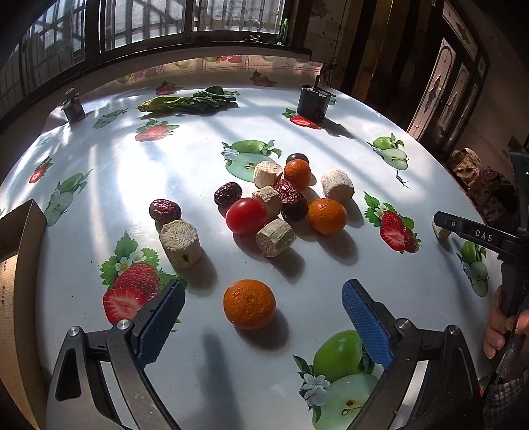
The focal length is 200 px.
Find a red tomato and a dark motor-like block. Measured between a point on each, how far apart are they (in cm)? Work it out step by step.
Red tomato: pixel (246, 217), depth: about 15.7 cm
Dark motor-like block: pixel (312, 101), depth: about 32.2 cm
Difference across the image: about 24.5 cm
Depth difference = 32.2 - 15.7 = 16.5 cm
Straight-line distance = sqrt(difference across the image^2 + depth difference^2) = sqrt(24.5^2 + 16.5^2) = 29.5 cm
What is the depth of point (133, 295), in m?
0.12
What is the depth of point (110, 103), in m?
0.37
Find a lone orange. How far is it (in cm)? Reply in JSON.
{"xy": [249, 304], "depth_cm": 11.3}
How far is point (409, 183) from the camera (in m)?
0.27
